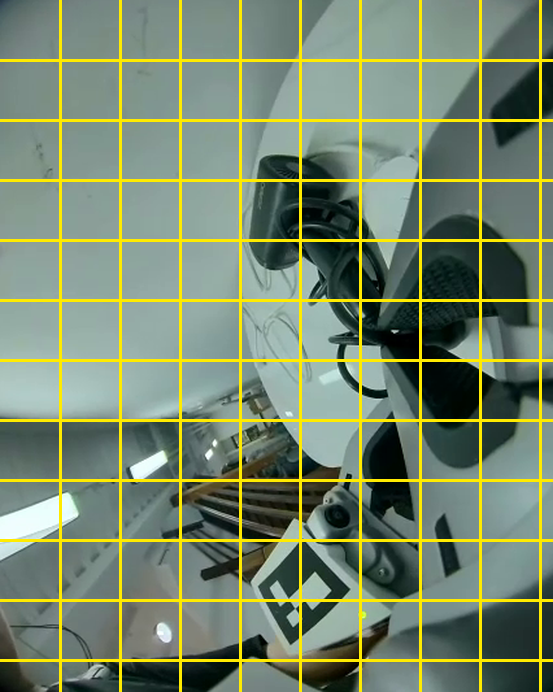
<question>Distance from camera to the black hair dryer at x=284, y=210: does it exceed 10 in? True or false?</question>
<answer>False.</answer>
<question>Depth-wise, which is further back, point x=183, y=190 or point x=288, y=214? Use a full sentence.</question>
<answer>Of point x=183, y=190 and point x=288, y=214, the camera is farther from point x=183, y=190.</answer>
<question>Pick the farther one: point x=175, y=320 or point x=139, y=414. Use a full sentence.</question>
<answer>Given point x=175, y=320 and point x=139, y=414, the farther one from the lens is point x=139, y=414.</answer>
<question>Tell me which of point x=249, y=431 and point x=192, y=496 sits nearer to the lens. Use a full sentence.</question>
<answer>The nearer to the camera, of point x=249, y=431 and point x=192, y=496, is point x=192, y=496.</answer>
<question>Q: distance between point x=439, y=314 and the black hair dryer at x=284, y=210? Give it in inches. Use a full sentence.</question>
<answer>Measured in 3D, the distance from point x=439, y=314 to the black hair dryer at x=284, y=210 is 5.6 in.</answer>
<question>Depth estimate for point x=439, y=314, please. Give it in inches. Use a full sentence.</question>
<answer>Point x=439, y=314 appears at a camera distance of 3.2 in.</answer>
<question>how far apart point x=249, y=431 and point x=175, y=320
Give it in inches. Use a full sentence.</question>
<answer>In the real scene, point x=249, y=431 and point x=175, y=320 are separated by 142.8 in, point to point.</answer>
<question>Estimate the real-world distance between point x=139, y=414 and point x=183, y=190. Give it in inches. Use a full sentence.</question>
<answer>Between point x=139, y=414 and point x=183, y=190, the distance is 93.9 in.</answer>
